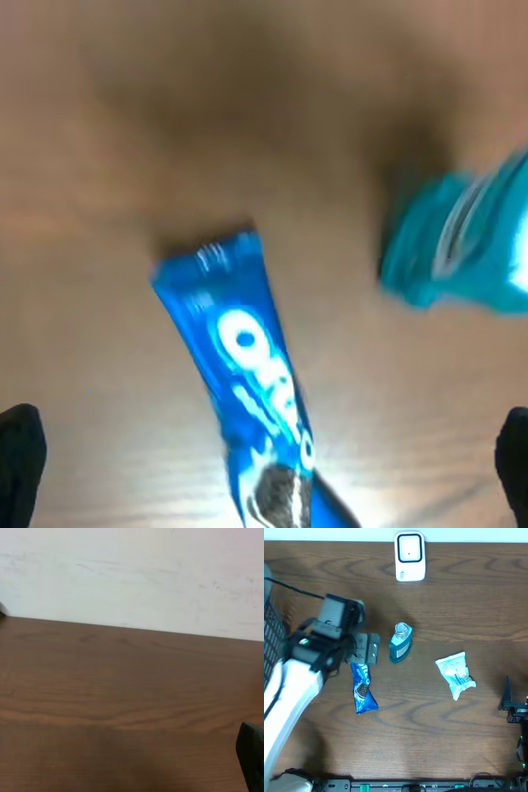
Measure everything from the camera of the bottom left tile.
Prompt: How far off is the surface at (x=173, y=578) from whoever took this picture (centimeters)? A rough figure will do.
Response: 58 centimeters, roughly.

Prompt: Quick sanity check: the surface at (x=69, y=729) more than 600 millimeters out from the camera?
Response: no

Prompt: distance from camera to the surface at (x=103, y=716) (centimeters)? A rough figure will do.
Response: Around 34 centimeters.

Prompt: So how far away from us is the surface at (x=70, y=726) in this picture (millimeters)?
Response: 310 millimeters or so.

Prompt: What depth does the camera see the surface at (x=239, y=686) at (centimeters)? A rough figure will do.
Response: It's 48 centimeters away.

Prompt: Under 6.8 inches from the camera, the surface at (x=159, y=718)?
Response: no

